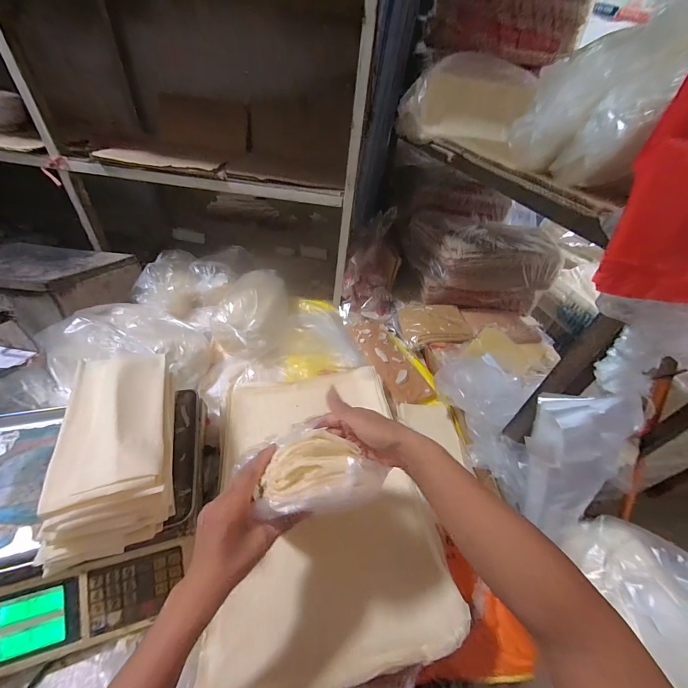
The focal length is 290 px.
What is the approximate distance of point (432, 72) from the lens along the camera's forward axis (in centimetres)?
61.4

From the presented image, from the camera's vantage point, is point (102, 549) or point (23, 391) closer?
point (102, 549)

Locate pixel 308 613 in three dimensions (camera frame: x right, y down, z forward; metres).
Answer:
(-0.049, 0.371, 0.403)

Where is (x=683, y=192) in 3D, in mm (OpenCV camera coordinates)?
(245, -109, 211)

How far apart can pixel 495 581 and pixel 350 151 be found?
2.642ft

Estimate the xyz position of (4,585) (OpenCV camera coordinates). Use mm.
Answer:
(-403, 287, 348)

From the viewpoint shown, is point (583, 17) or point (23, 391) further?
point (583, 17)

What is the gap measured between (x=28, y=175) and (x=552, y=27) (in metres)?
1.65

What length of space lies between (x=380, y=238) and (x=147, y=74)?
88.1 centimetres

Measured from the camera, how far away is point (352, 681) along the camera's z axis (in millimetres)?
362

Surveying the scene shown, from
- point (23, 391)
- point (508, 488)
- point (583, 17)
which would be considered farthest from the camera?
point (583, 17)

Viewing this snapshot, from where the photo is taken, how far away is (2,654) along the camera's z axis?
1.104ft

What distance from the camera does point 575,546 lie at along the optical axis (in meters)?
0.72

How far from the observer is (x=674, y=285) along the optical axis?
23.2cm

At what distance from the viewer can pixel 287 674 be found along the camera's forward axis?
1.168 ft

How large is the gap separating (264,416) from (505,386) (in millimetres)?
500

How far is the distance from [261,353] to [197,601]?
542 mm

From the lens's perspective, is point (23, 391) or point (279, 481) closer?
point (279, 481)

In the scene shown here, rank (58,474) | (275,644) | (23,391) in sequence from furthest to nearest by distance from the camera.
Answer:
1. (23,391)
2. (275,644)
3. (58,474)

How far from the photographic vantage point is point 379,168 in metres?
1.14

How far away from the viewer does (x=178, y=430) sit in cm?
49.2

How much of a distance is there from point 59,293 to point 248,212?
2.557 ft

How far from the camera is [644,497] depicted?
1270 mm
